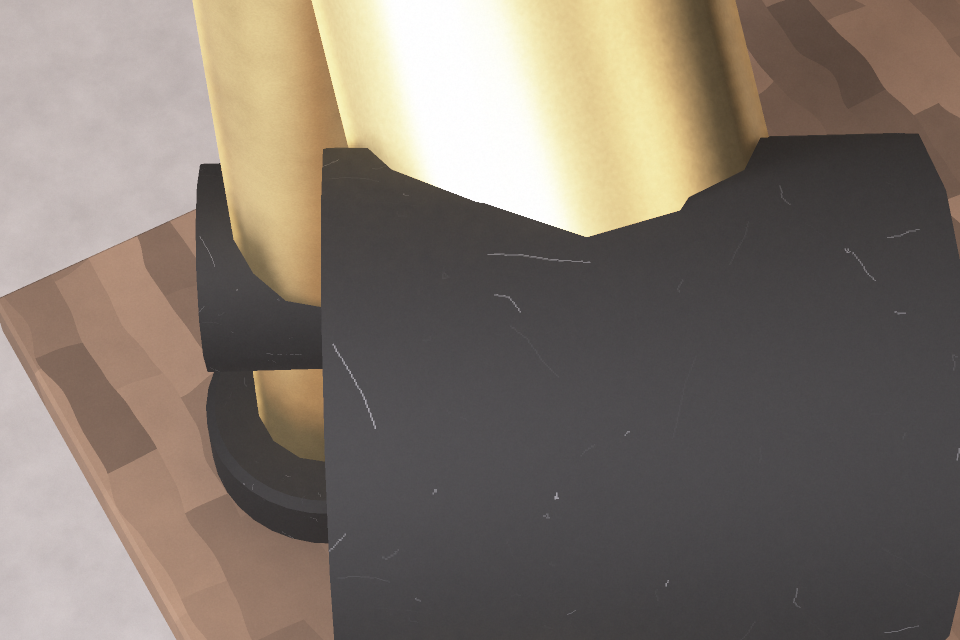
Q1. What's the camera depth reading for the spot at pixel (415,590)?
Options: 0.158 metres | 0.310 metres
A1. 0.310 metres

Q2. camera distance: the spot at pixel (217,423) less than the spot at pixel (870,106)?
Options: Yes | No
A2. Yes

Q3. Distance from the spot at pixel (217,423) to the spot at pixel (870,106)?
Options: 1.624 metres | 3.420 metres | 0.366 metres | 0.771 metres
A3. 0.366 metres

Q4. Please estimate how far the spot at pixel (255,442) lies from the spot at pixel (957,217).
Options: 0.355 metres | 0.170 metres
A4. 0.355 metres

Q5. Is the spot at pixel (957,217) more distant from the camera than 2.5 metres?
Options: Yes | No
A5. No

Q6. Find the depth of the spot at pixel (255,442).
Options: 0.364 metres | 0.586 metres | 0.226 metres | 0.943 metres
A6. 0.943 metres

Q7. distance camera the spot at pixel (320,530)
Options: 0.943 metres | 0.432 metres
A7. 0.943 metres

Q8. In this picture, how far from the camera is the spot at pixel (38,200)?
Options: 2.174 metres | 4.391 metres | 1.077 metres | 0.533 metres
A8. 2.174 metres

